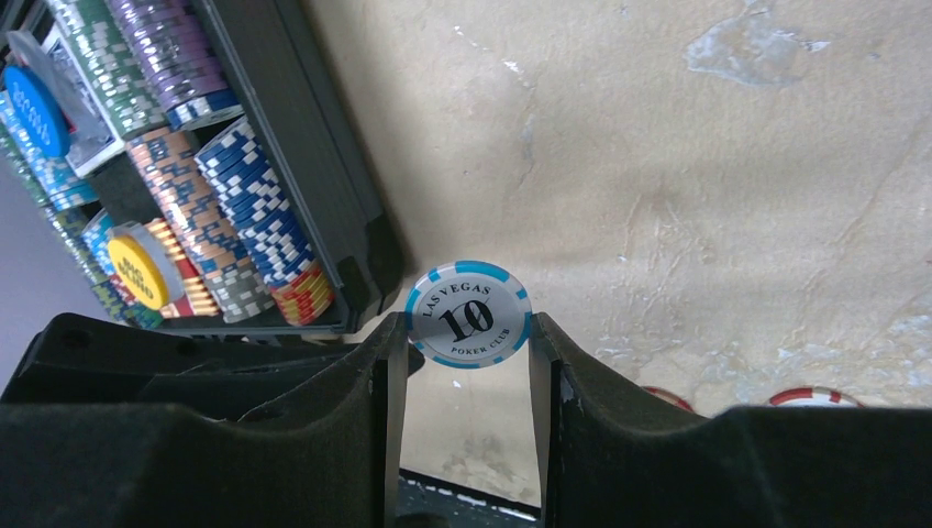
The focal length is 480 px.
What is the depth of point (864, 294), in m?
0.16
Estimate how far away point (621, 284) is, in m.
0.21
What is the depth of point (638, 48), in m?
0.16
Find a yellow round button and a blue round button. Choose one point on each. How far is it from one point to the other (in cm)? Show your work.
Yellow round button: pixel (137, 270), depth ~ 28.5 cm
Blue round button: pixel (33, 103), depth ~ 26.0 cm
Difference in the image plane ~ 9.9 cm
Depth difference = 28.5 - 26.0 = 2.5 cm
Total distance = sqrt(difference in the image plane**2 + depth difference**2) = sqrt(9.9**2 + 2.5**2) = 10.2 cm
